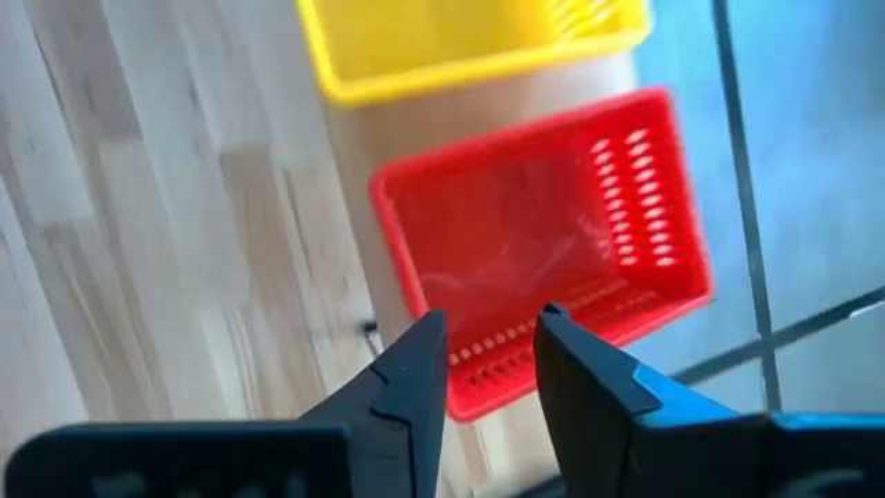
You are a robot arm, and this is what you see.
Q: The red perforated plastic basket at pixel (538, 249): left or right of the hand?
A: Right, no doubt.
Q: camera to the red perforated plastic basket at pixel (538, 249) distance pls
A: Depth: 26.7cm.
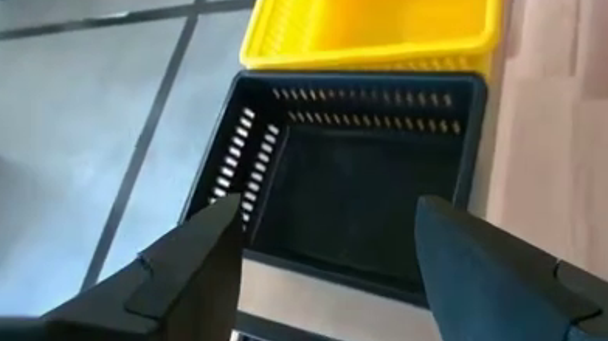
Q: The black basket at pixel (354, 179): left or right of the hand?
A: Right, no doubt.
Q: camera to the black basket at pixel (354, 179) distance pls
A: Depth: 30.2cm.
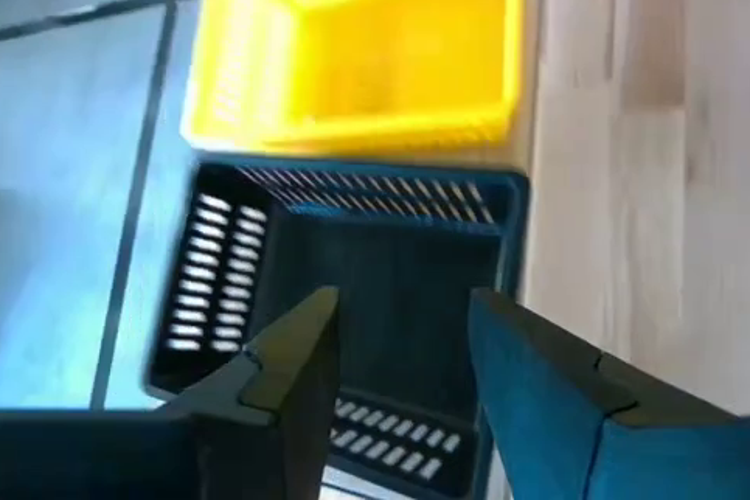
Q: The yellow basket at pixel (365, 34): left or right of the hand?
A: Left, no doubt.
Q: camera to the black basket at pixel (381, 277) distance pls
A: Depth: 23.5cm.
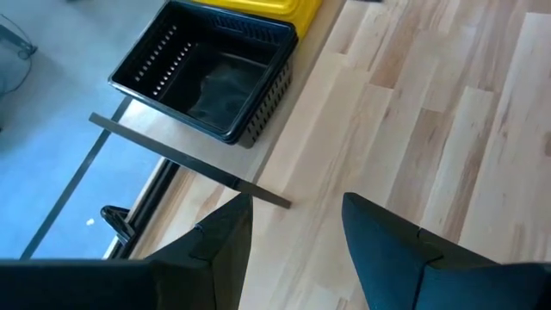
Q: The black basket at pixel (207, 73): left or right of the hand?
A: Left, no doubt.
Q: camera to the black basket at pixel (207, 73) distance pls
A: Depth: 30.4cm.
